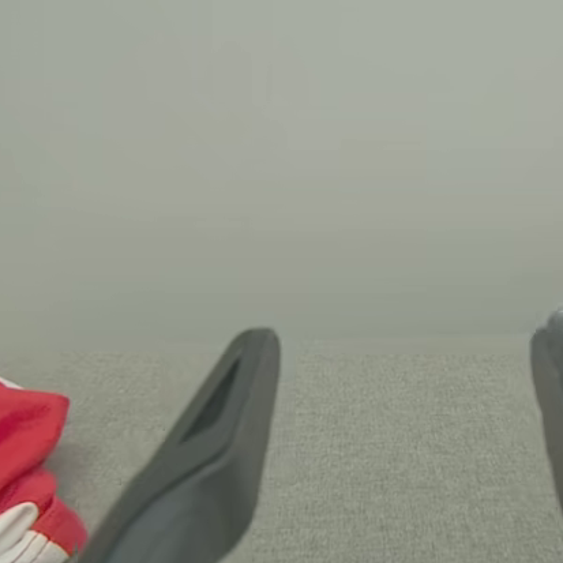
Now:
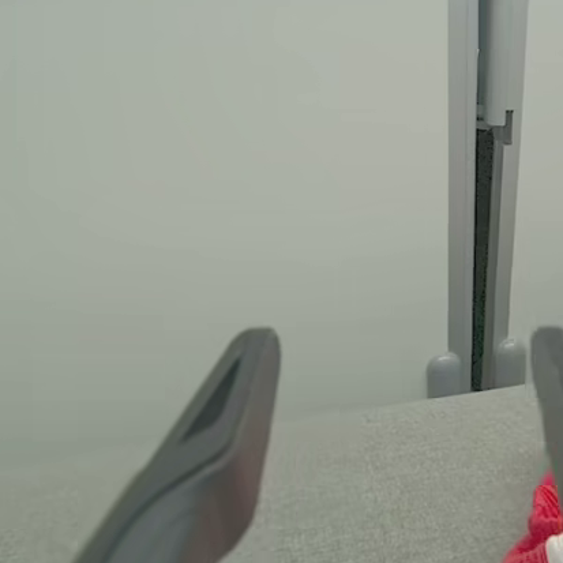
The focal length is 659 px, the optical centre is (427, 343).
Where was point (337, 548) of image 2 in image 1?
[485, 425]
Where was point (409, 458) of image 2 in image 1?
hidden
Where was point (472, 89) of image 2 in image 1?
out of view
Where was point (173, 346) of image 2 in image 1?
[318, 271]
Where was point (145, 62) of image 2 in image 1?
[329, 2]
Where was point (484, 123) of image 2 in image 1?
out of view
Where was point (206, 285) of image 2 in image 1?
[355, 216]
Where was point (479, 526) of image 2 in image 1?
out of view
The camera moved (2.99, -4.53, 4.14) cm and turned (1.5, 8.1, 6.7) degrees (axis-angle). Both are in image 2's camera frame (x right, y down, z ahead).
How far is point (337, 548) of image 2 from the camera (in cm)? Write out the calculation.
Same point in image 1: (485, 425)
Lens distortion: small
With the camera's turn undone = (485, 425) rotated by (-1.5, -8.1, -6.7) degrees = (402, 440)
Parallax in y = 440 − 548 = -108 px
Pixels from centre = 440 − 343 = 97 px
Depth = (focal length × move down − pixels from centre × move ahead) / parallax = (659 × (-4.53) − 97 × 4.14) / (-108) = (-2985.27 − 401.58) / (-108) = -3386.85 / (-108) = 31.4 cm
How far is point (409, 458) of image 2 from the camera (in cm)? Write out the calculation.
Same point in image 1: hidden, so can't triangulate
Depth by eye ≈ 38.3 cm
